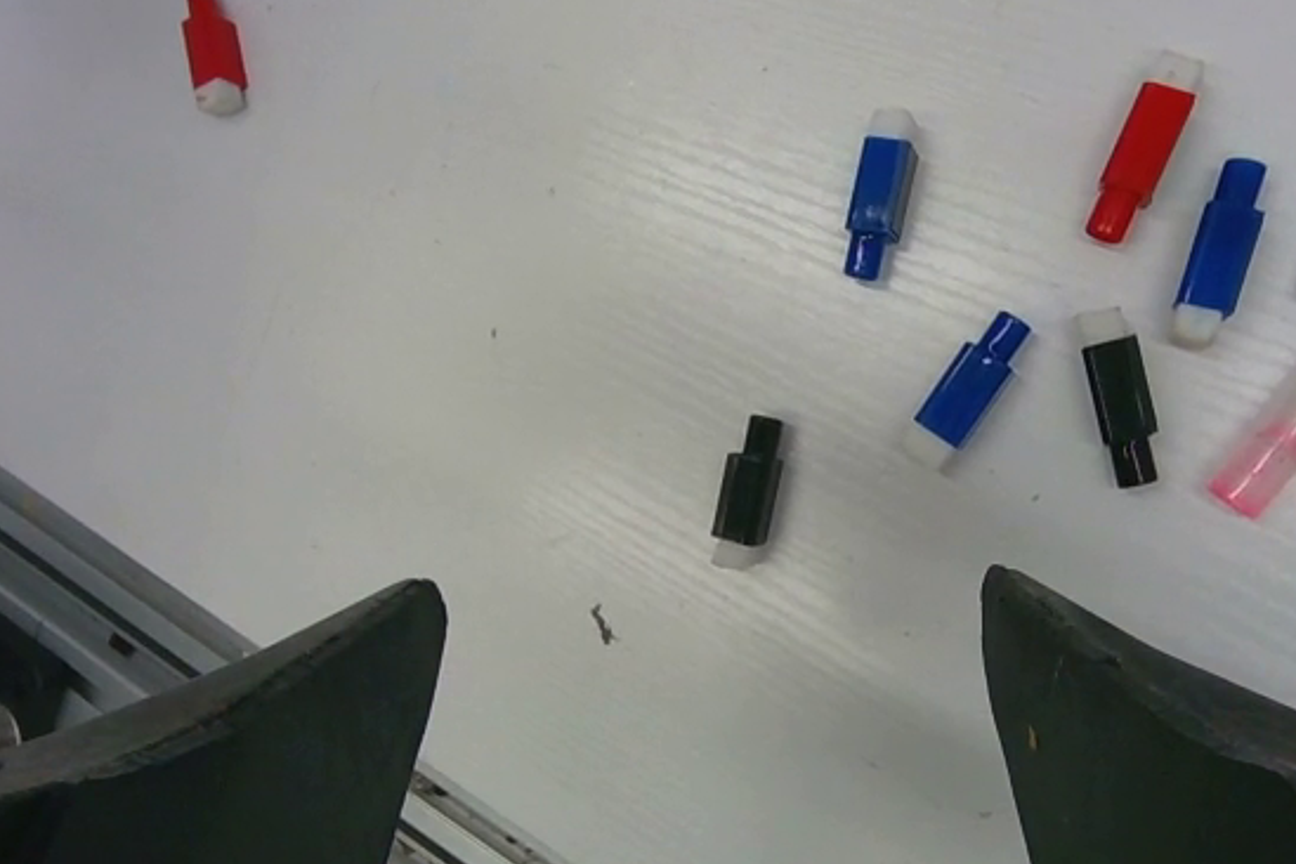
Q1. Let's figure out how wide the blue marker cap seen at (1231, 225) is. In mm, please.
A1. 12 mm

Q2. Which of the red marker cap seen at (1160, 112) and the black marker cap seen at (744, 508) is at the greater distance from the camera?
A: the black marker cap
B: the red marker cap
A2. A

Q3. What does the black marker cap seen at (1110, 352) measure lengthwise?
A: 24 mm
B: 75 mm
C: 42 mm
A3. C

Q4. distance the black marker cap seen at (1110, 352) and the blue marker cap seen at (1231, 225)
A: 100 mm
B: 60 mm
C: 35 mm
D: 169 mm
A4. C

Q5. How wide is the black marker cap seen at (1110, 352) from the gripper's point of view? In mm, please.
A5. 12 mm

